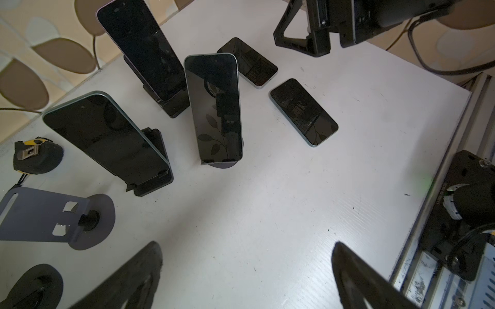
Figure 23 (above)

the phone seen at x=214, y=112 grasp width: 7.1 cm
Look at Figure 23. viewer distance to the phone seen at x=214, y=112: 25.3 cm
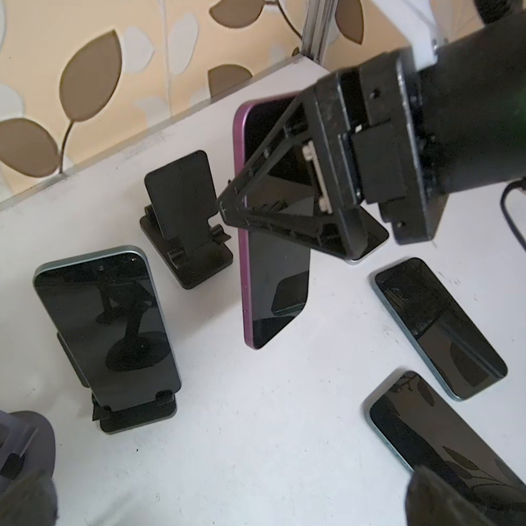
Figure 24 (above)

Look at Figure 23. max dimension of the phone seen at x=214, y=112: 18.1 cm
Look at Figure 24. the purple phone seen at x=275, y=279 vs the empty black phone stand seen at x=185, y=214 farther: the empty black phone stand
